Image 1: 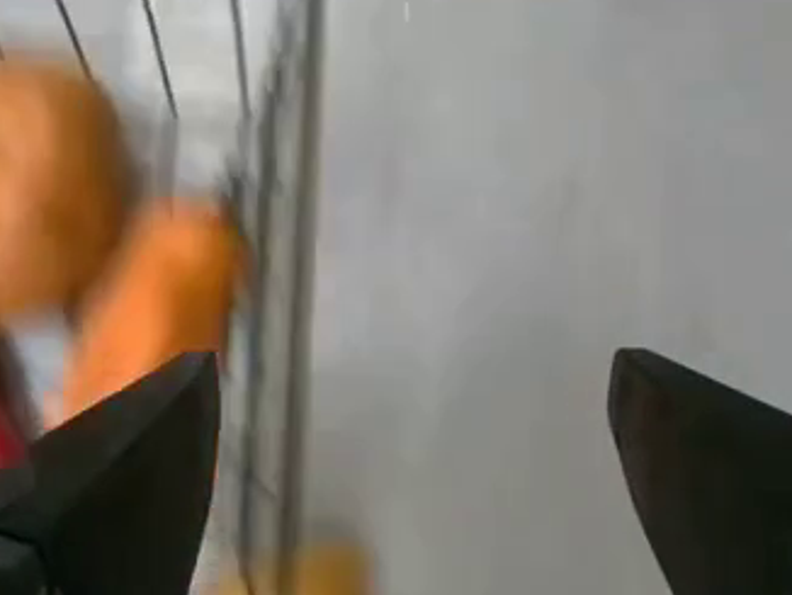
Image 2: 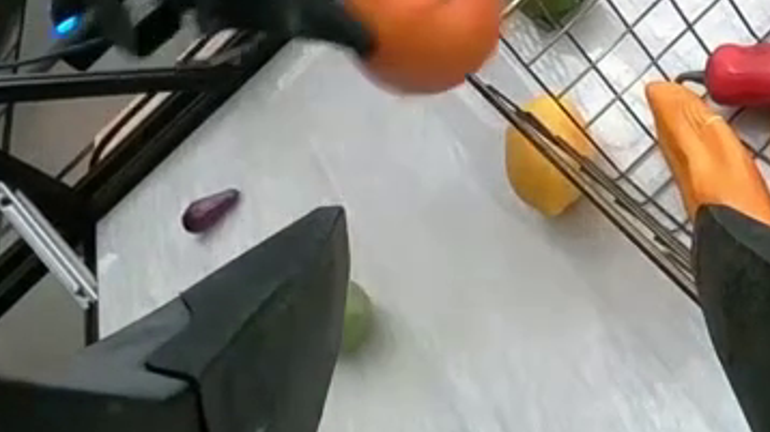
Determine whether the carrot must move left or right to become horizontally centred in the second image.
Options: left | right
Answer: left
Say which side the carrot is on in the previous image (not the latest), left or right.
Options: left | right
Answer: left
